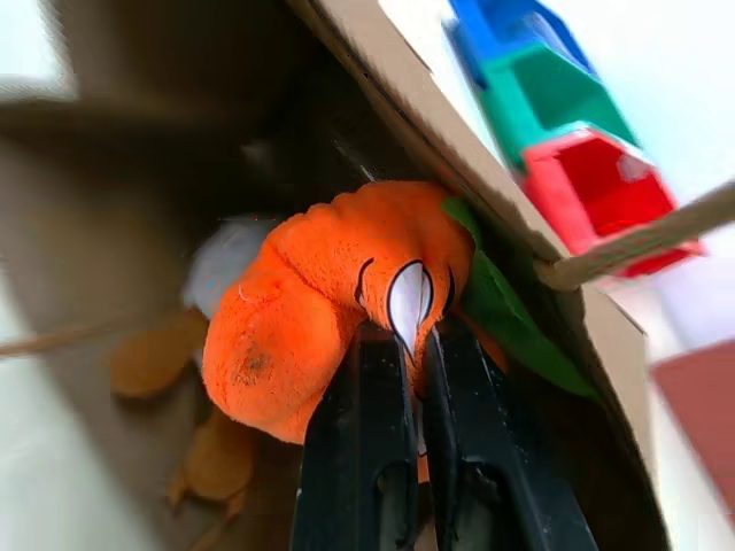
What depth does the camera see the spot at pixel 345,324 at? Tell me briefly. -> Around 9.3 centimetres.
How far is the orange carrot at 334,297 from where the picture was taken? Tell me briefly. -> Roughly 9.3 centimetres.
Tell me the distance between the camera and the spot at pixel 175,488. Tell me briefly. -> It's about 14.9 centimetres away.
